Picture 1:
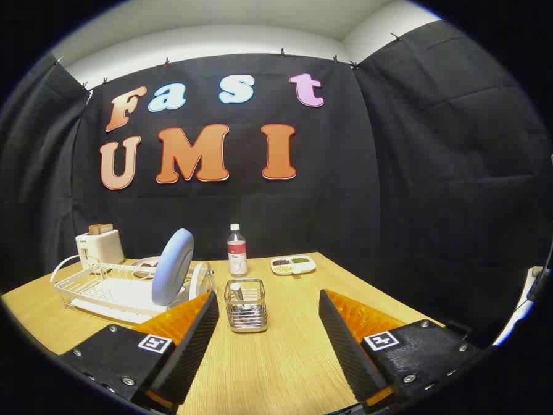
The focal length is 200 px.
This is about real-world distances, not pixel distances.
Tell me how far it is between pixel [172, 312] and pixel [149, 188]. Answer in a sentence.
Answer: Going straight from pixel [172, 312] to pixel [149, 188] covers 89.4 centimeters.
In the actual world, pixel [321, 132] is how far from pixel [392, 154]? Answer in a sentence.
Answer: Between pixel [321, 132] and pixel [392, 154], the distance is 34.9 centimeters.
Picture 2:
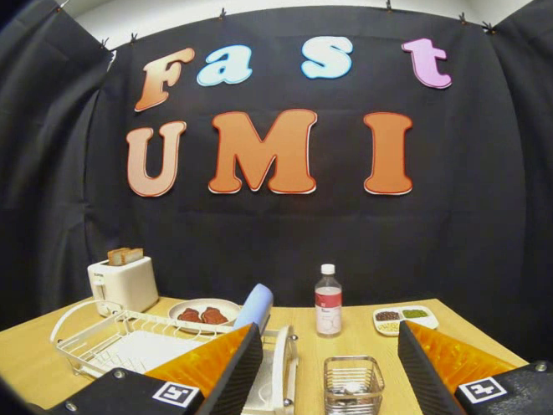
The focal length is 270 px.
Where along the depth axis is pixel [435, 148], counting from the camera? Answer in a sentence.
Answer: From where the picture was taken, pixel [435, 148] is about 72.1 centimeters away.
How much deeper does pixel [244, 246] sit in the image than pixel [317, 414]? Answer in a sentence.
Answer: Taking pixel [317, 414] as the reference, pixel [244, 246] is farther away by 58.1 centimeters.
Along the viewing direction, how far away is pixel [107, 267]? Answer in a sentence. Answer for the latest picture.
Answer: The distance from the camera to pixel [107, 267] is 60.0 centimeters.
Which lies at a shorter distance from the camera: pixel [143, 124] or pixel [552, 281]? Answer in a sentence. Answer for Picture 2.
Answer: Out of pixel [143, 124] and pixel [552, 281], closest to the camera is pixel [552, 281].
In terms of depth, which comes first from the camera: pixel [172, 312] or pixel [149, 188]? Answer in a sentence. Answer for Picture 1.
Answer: Comparing pixel [172, 312] with pixel [149, 188], the nearer to the camera is pixel [172, 312].
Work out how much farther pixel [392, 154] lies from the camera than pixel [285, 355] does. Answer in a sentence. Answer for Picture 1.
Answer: Relative to the camera, pixel [392, 154] is deeper than pixel [285, 355] by 55.9 centimeters.
